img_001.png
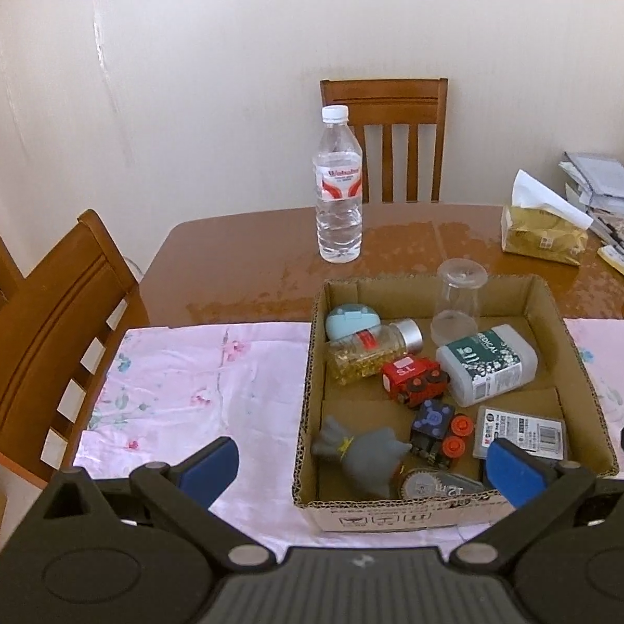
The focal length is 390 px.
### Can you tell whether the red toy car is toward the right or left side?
Right.

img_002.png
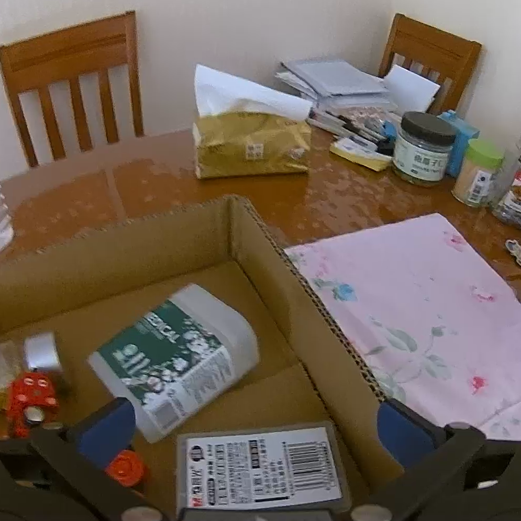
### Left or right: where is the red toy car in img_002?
Left.

